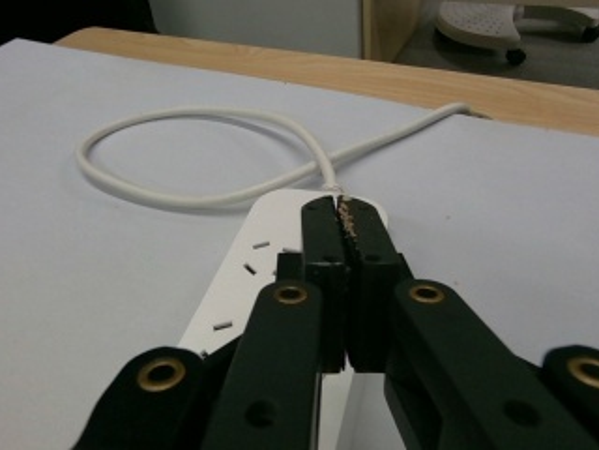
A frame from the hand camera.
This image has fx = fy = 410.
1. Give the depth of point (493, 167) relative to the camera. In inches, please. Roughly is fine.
approx. 10 inches
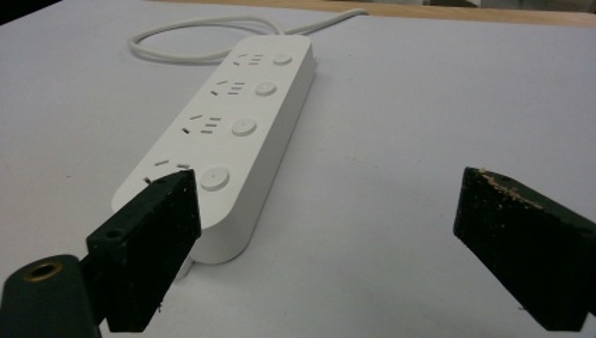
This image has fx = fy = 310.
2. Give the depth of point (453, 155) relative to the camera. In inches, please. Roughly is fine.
approx. 8 inches
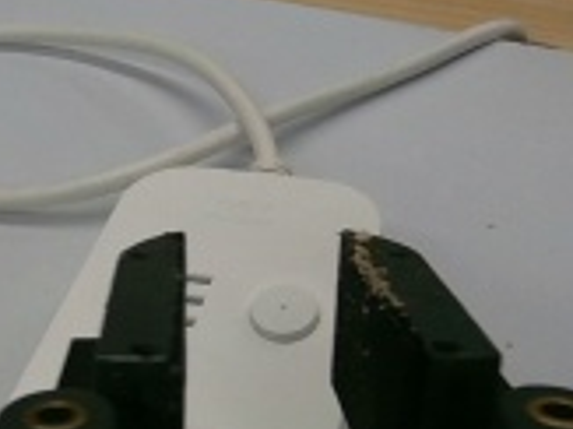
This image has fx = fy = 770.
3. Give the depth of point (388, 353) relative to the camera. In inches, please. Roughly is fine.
approx. 3 inches
